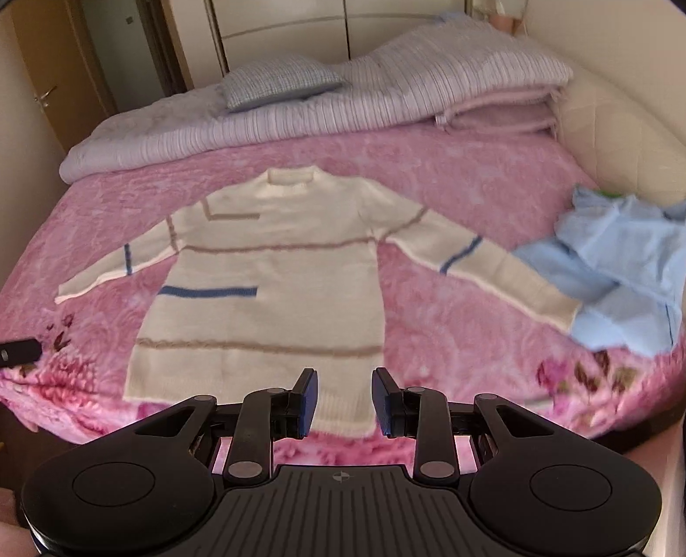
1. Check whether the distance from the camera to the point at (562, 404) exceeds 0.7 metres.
No
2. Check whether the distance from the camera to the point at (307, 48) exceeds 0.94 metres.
Yes
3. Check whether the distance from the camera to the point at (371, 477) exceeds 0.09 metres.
No
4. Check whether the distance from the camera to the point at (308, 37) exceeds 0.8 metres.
Yes
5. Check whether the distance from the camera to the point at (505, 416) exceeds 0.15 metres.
No
